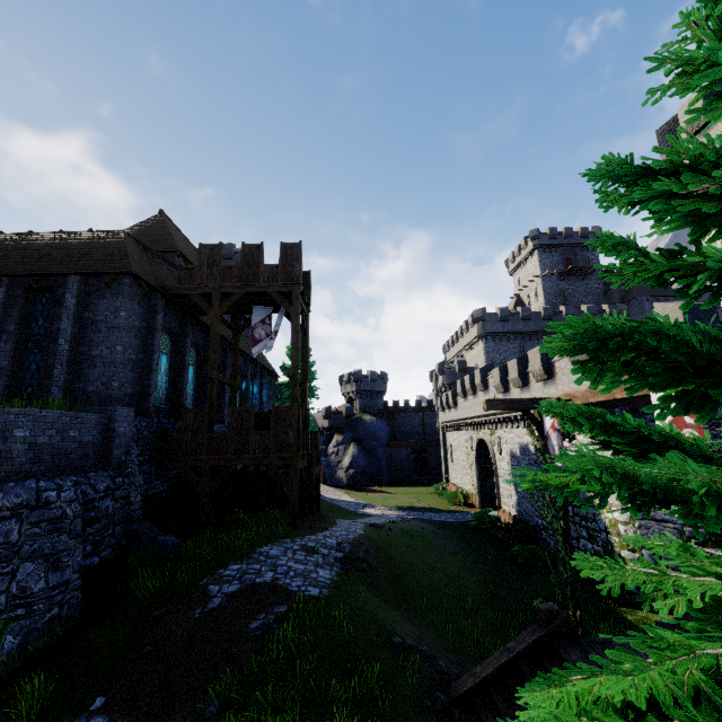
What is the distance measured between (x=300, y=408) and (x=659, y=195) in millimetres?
15011

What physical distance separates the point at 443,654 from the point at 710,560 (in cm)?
864

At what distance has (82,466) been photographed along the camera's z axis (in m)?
11.7

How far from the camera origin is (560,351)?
7.36 feet

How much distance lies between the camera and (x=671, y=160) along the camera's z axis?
2939mm

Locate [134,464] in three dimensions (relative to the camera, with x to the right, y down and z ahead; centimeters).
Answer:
(-859, 392, 1371)

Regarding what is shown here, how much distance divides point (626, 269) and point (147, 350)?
60.1 ft

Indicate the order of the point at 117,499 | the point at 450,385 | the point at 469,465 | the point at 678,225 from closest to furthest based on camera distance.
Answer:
1. the point at 678,225
2. the point at 117,499
3. the point at 469,465
4. the point at 450,385

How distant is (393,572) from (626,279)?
1354cm

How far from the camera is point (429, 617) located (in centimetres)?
1164

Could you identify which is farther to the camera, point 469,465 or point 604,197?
point 469,465

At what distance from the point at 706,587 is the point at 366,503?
37.1 meters

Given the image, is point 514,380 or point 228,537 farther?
point 514,380

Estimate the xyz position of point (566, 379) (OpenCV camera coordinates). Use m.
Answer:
(10.36, 0.94, 18.17)

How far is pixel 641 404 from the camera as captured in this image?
10320 millimetres

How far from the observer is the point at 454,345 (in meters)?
63.2

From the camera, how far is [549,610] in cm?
792

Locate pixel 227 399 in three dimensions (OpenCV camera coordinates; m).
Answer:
(-9.51, 2.77, 25.69)

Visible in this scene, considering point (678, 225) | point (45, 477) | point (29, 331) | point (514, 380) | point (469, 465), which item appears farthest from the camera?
point (469, 465)

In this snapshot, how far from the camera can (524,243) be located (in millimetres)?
60781

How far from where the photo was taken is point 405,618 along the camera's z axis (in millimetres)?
10719

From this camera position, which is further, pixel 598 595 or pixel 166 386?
pixel 166 386

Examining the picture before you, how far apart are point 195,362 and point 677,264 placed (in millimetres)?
22897
